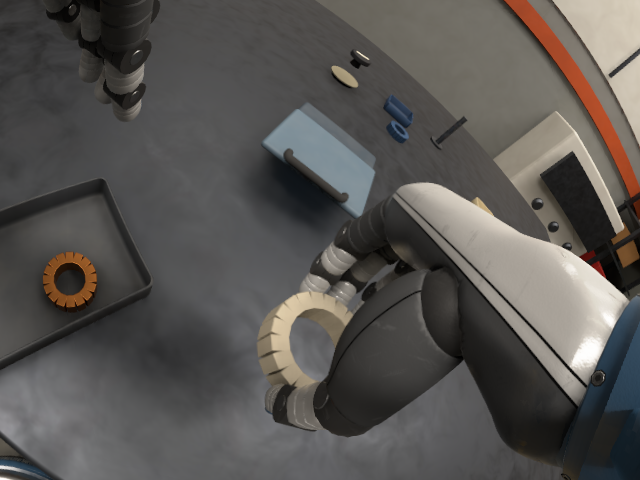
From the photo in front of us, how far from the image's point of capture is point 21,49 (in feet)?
0.978

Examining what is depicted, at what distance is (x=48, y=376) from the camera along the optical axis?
0.197m

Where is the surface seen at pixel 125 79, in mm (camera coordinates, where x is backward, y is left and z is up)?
(-139, 106, 88)

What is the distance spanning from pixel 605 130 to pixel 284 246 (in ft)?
14.159

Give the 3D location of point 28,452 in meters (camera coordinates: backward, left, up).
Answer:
(-0.150, 0.249, -0.181)

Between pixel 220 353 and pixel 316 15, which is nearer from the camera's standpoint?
pixel 220 353

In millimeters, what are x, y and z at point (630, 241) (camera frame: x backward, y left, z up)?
(-2731, -3926, -19)

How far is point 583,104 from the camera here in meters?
2.617

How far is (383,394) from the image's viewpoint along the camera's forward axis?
0.345 ft

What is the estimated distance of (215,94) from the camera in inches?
20.11

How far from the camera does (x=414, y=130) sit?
3.256 feet

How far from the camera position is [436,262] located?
109 mm

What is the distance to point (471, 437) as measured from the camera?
1.497 feet

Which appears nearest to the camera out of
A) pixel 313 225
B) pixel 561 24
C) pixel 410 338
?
pixel 410 338

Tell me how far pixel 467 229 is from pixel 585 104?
13.680 ft

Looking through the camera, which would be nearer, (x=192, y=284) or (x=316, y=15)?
(x=192, y=284)

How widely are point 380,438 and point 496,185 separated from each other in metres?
1.332

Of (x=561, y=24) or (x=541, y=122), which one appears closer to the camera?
(x=561, y=24)

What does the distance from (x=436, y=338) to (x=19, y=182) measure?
1.372 feet

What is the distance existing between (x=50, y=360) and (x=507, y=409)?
0.330 metres

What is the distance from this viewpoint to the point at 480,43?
106.33 inches

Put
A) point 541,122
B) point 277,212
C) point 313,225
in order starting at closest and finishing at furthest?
point 277,212 < point 313,225 < point 541,122

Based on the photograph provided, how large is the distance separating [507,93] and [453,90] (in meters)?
0.643
